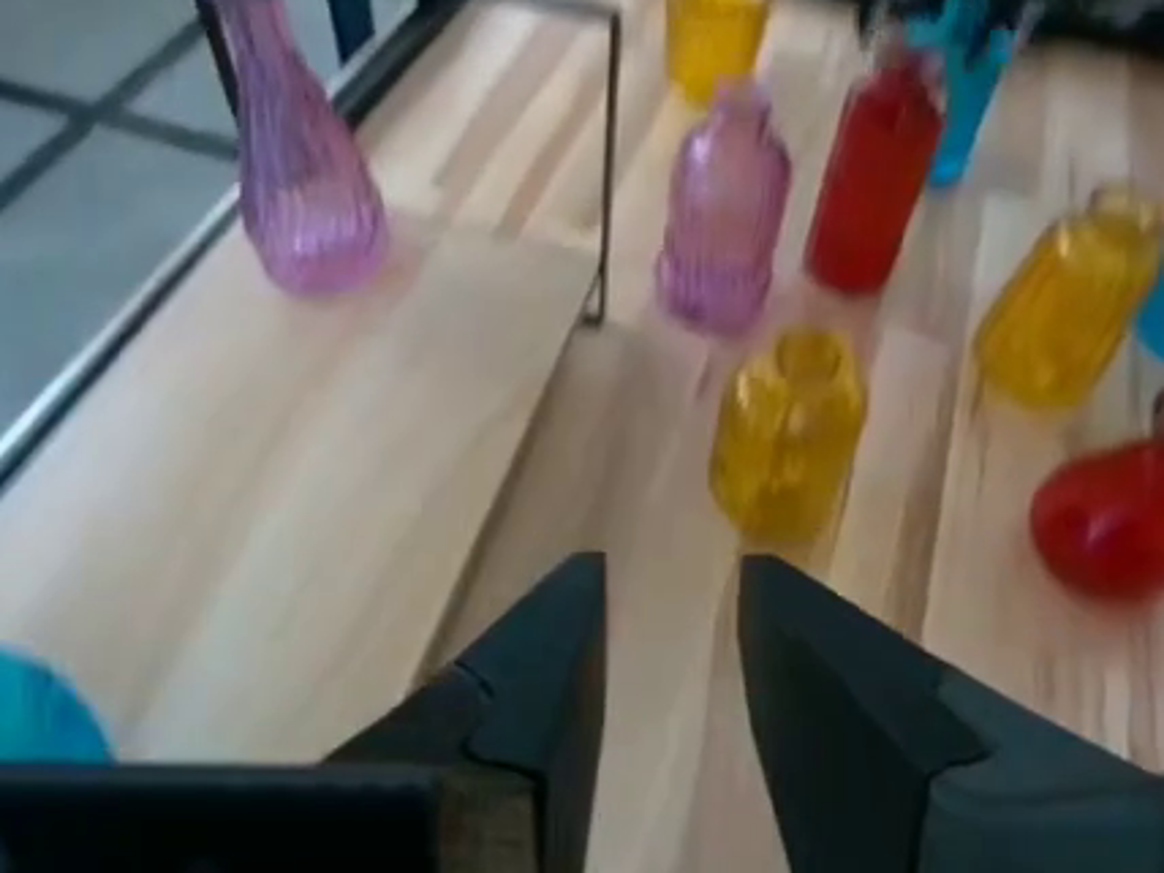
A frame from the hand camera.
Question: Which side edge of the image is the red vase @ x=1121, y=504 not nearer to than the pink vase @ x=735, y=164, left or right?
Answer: left

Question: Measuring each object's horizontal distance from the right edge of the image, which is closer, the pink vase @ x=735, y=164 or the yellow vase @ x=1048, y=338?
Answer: the yellow vase

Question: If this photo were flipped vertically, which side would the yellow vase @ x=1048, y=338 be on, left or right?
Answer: right

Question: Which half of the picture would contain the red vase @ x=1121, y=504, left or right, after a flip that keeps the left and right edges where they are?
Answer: right

